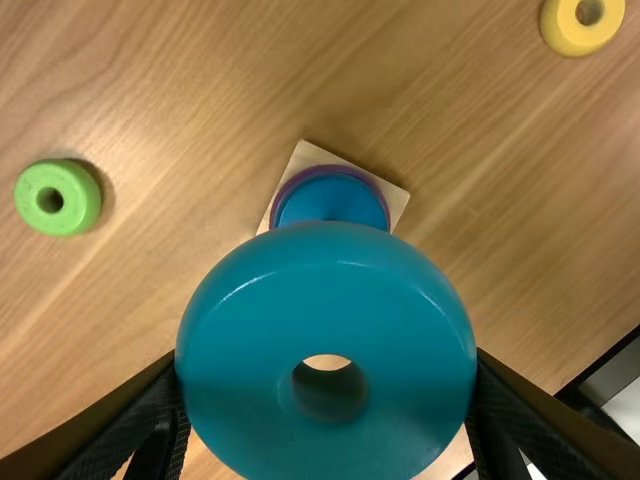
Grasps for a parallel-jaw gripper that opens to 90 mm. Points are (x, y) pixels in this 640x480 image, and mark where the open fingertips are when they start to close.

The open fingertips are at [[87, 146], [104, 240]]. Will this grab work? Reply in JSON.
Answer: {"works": false, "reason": "slips"}

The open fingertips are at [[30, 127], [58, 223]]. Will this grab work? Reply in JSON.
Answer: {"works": false, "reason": "finger_hits_object"}

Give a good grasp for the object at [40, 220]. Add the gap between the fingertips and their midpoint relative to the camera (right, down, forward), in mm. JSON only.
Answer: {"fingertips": [[49, 143], [81, 247]], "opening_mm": 73, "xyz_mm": [-179, -28, 270]}

